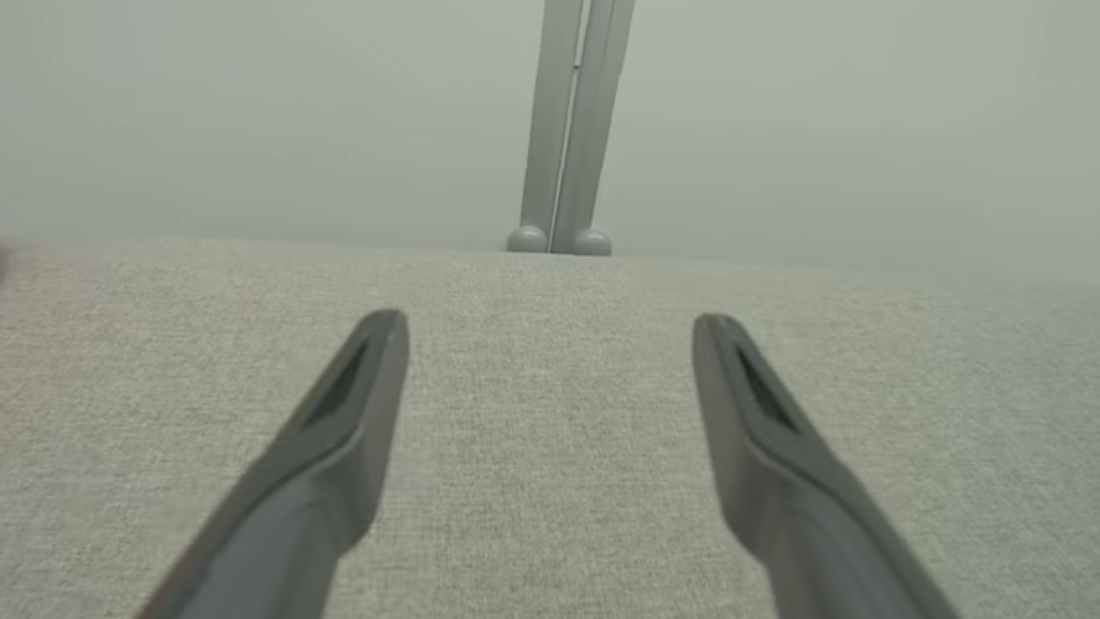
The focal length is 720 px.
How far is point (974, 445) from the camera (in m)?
0.275
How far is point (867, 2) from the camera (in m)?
0.623
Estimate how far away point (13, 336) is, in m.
0.275
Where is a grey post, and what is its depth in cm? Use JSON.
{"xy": [603, 22], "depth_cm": 61.5}
